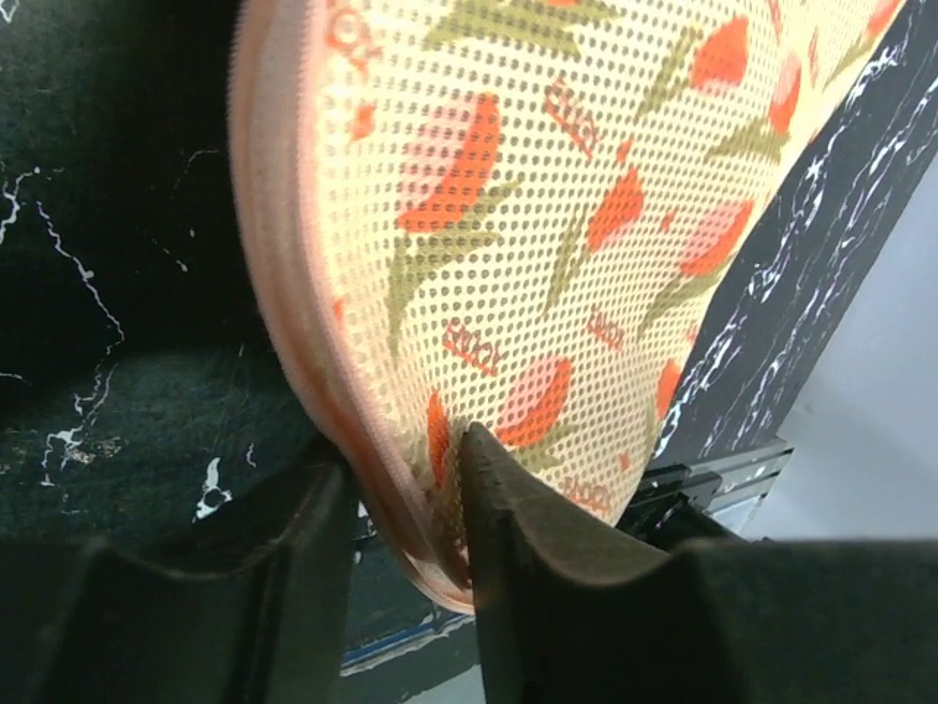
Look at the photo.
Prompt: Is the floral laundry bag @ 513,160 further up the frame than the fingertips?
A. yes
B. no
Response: A.

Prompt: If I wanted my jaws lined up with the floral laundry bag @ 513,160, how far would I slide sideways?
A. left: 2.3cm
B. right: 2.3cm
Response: B.

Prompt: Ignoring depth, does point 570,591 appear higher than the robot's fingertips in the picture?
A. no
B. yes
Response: A.

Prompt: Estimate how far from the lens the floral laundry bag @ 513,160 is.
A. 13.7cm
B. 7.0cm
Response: A.

